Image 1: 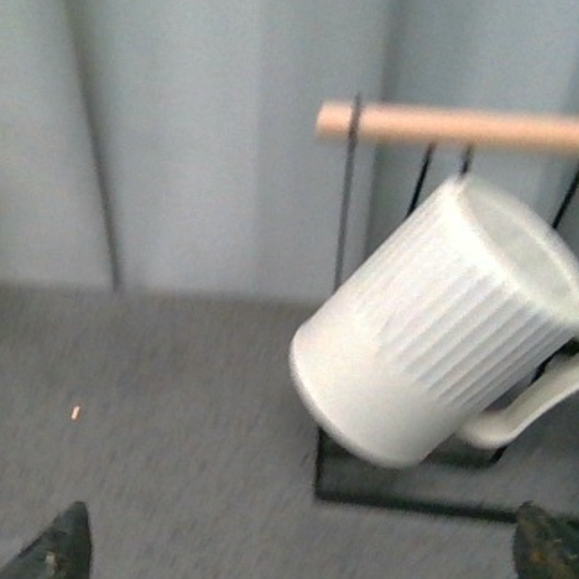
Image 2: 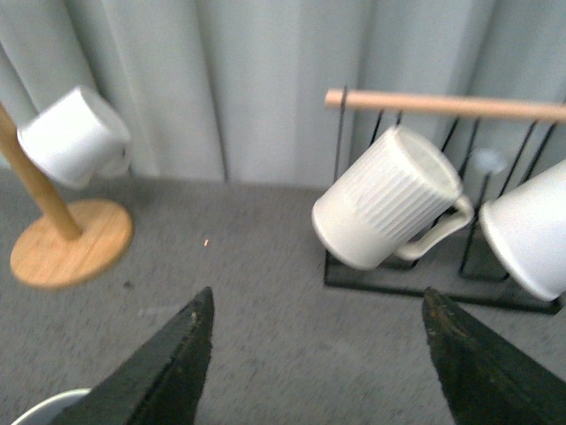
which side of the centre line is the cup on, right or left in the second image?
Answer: Right
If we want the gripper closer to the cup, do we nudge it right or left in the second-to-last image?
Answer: Right
